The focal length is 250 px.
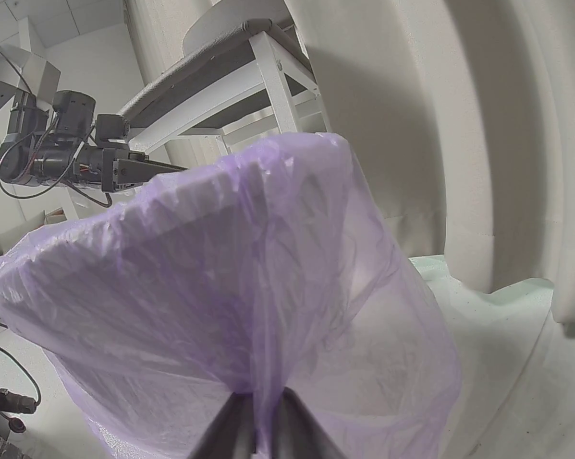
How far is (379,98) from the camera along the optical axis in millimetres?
363

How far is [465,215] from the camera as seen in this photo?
28.7 centimetres

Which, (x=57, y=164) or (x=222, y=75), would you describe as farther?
(x=222, y=75)

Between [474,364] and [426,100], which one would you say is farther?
[426,100]

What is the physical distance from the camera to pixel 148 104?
1.203 ft

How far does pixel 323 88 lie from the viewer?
0.389m

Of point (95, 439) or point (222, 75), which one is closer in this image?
point (95, 439)

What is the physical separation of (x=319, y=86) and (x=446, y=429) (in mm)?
478

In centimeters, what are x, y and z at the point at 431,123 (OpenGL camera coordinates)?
(21.7, 16.2, -34.0)

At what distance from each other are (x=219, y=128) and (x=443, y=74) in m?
0.628

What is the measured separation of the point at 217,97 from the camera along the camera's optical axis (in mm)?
343

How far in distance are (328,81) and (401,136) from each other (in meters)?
0.146

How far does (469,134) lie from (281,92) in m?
0.235

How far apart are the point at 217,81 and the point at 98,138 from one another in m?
0.186

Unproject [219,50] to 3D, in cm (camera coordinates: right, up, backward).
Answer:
(-8.9, 25.6, -30.6)

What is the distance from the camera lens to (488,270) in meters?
0.263

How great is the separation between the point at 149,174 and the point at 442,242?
449mm

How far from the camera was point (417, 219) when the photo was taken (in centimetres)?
40.5

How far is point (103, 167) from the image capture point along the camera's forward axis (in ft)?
0.756

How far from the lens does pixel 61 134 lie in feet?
0.764

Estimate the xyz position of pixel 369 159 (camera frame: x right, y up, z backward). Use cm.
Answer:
(13.6, 11.6, -40.3)
